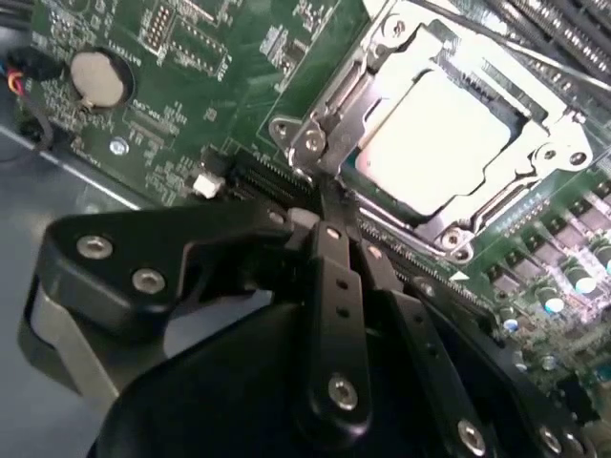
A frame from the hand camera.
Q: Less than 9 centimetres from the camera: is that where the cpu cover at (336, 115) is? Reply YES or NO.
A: NO
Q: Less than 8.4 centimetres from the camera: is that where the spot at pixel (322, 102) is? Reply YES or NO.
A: NO
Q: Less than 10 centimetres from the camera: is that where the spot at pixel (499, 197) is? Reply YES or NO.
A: NO
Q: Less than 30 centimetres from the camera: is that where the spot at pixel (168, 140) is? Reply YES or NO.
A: YES
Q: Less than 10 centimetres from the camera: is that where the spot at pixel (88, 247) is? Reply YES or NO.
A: YES
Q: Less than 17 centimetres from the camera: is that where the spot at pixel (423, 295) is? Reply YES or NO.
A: YES
